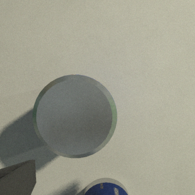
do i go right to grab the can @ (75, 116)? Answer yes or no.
no
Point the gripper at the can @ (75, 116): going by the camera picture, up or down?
up
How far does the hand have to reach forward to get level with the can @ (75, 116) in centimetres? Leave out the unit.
3.8
